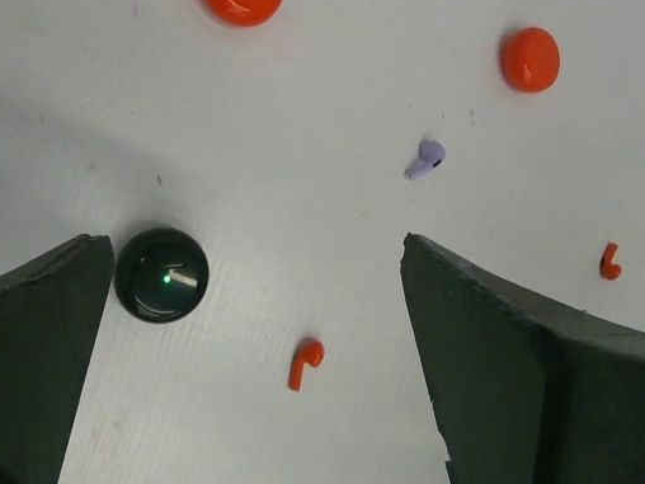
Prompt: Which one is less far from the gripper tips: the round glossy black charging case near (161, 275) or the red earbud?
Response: The round glossy black charging case.

